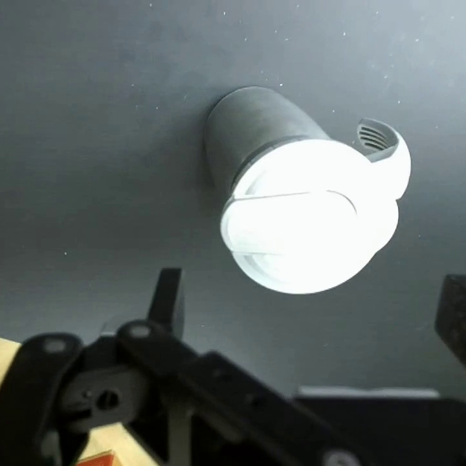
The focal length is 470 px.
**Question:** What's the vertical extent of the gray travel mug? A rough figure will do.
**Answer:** In this pose, the height of the gray travel mug is 24 cm.

